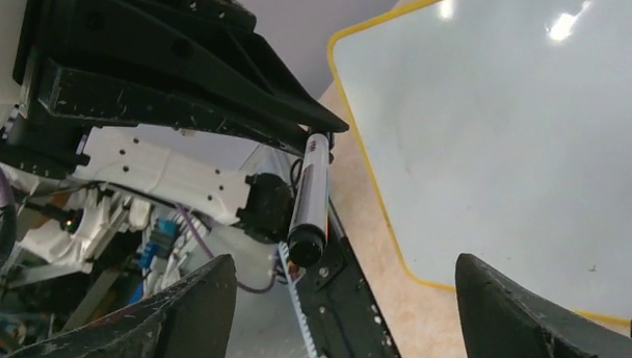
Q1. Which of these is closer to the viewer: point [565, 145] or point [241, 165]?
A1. point [565, 145]

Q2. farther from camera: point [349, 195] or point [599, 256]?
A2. point [349, 195]

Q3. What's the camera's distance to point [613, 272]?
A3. 0.314 m

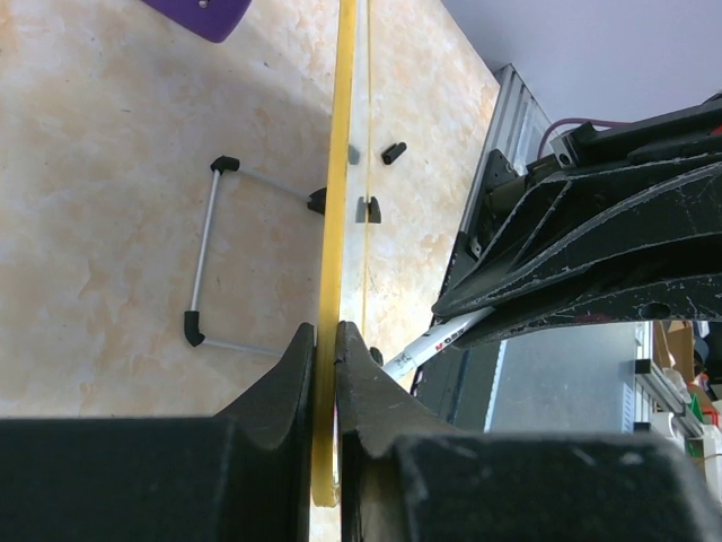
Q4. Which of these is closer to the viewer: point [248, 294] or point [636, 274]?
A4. point [636, 274]

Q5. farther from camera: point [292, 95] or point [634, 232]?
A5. point [292, 95]

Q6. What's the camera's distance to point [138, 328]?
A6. 0.322 m

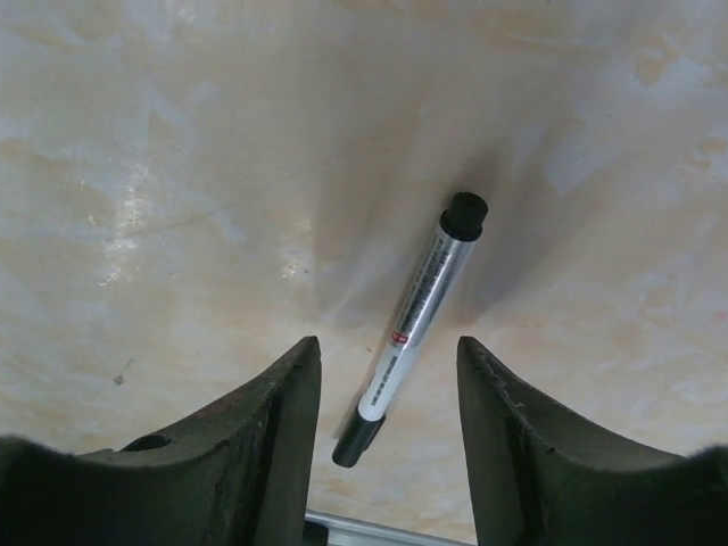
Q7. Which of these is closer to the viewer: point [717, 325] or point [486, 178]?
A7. point [486, 178]

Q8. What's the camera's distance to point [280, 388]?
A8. 0.100 m

